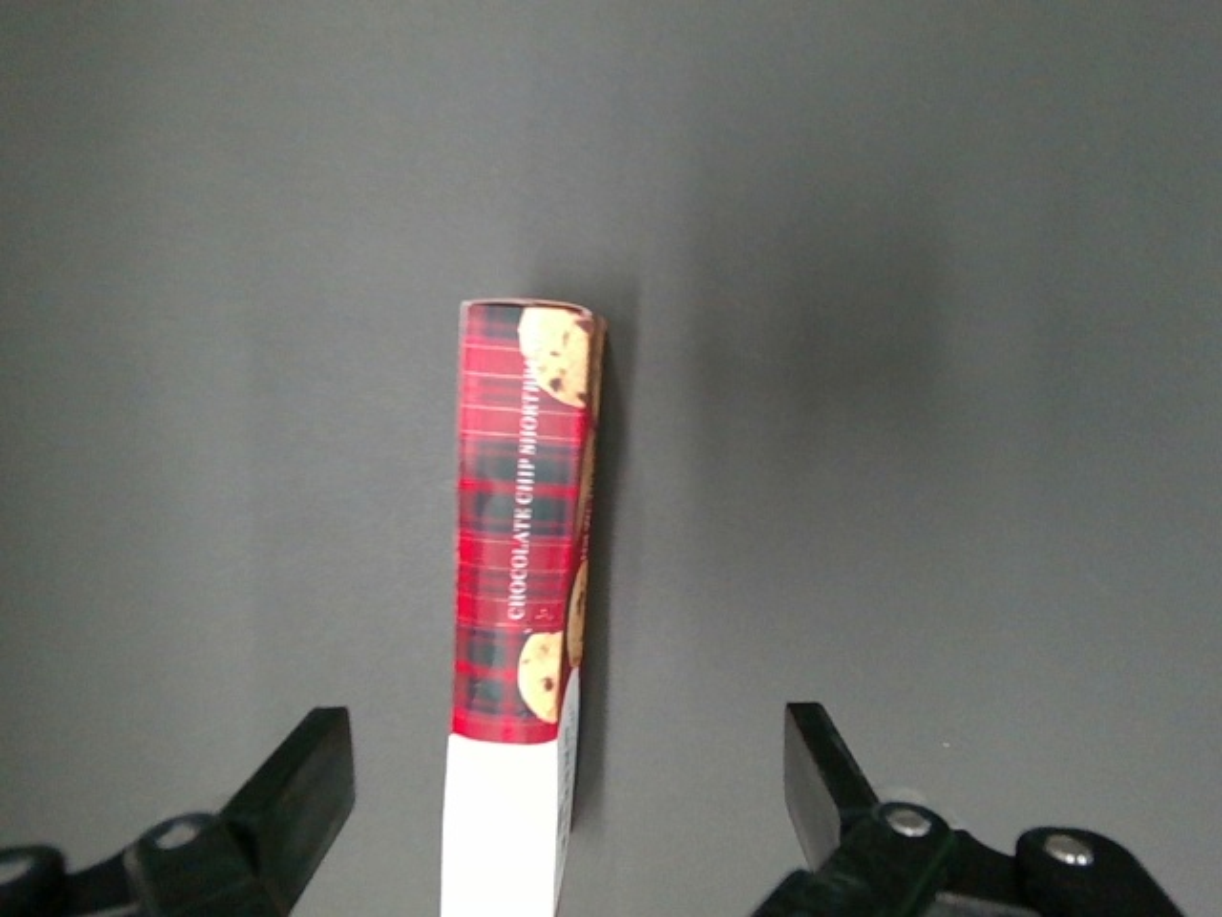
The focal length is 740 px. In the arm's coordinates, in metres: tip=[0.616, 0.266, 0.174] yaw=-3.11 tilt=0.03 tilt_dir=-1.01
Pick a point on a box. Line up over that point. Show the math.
Box: at (520, 614)
Spot straight below the gripper: (588, 561)
Error right in the picture ≈ -0.019 m
Error up in the picture ≈ -0.004 m
Picture right, in the arm's axes = (cos(yaw), sin(yaw)) = (cos(-3.11), sin(-3.11)) = (-1.000, -0.032)
Picture up, in the arm's axes = (-sin(yaw), cos(yaw)) = (0.032, -1.000)
Move = error right × picture right + error up × picture up = -0.019 × (-1.000, -0.032) + (-0.004) × (0.032, -1.000) = (0.019, 0.005) m
Target = tip + move = (0.616, 0.266) + (0.019, 0.005) = (0.635, 0.271) m
Distance to move = √(0.019² + 0.005²) = 0.01965 m
Lined up before the move (within 0.02 m)? 0.01965 < 0.02, so yes
